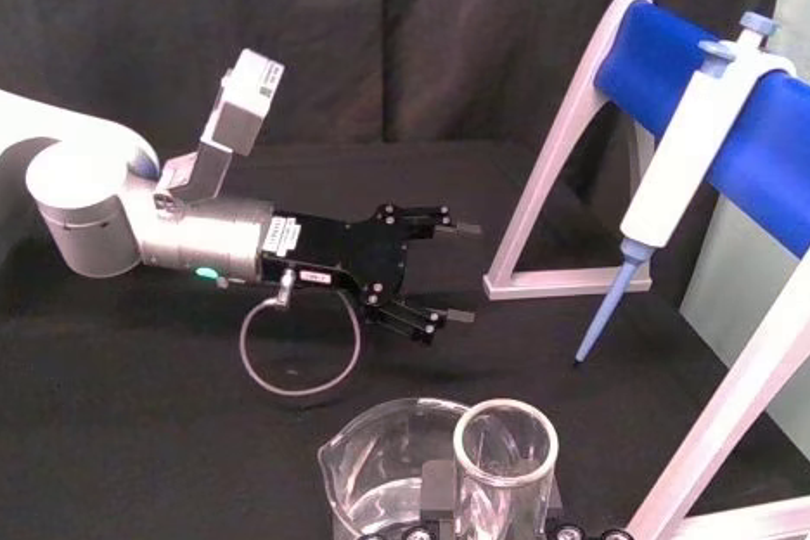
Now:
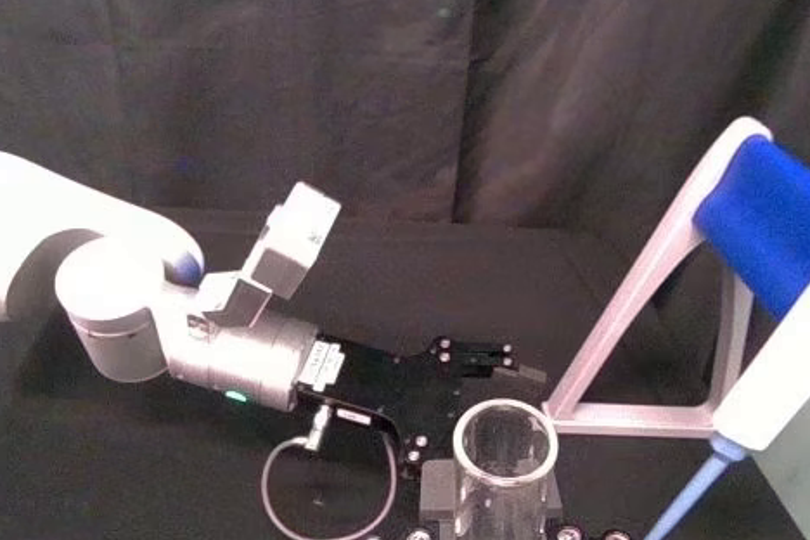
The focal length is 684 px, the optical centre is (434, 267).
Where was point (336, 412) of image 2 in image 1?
[299, 275]
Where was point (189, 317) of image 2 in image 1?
[156, 198]
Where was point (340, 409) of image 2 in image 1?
[302, 271]
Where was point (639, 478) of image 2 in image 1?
[574, 327]
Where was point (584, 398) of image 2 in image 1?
[519, 267]
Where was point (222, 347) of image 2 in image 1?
[189, 225]
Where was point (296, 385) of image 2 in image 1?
[261, 253]
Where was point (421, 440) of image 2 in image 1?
[377, 286]
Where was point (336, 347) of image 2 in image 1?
[292, 220]
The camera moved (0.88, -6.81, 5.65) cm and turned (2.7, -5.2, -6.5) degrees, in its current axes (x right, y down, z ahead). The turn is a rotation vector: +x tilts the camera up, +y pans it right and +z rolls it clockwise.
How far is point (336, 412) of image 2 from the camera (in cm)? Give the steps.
In image 1: (299, 275)
Lens distortion: small
With the camera's turn undone = (299, 275) rotated by (-2.7, 5.2, 6.5) degrees = (360, 295)
Parallax in y = 295 - 412 = -117 px
Pixels from centre = 295 - 267 = 28 px
Depth = (focal length · move down - pixels from centre · move ahead) / parallax = (684 · (-6.81) - 28 · 5.65) / (-117) = (-4658.04 - 158.2) / (-117) = -4816.24 / (-117) = 41.2 cm
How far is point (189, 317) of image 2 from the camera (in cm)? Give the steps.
In image 1: (156, 198)
Lens distortion: small
With the camera's turn undone = (156, 198) rotated by (-2.7, 5.2, 6.5) degrees = (234, 206)
Parallax in y = 206 - 317 = -111 px
Pixels from centre = 206 - 267 = -61 px
Depth = (focal length · move down - pixels from centre · move ahead) / parallax = (684 · (-6.81) - (-61) · 5.65) / (-111) = (-4658.04 - (-344.65)) / (-111) = -4313.39 / (-111) = 38.9 cm
